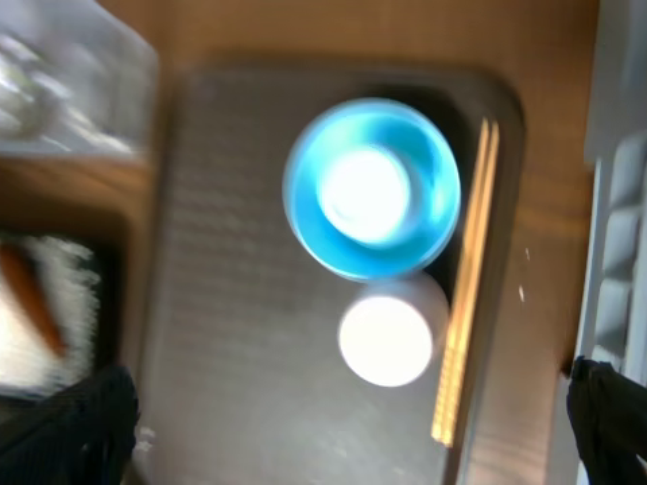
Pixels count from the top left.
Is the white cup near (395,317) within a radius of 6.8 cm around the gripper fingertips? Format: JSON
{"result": false}
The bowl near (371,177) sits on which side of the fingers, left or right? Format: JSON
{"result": "right"}
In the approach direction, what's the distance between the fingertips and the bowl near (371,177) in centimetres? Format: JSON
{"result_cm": 17.6}
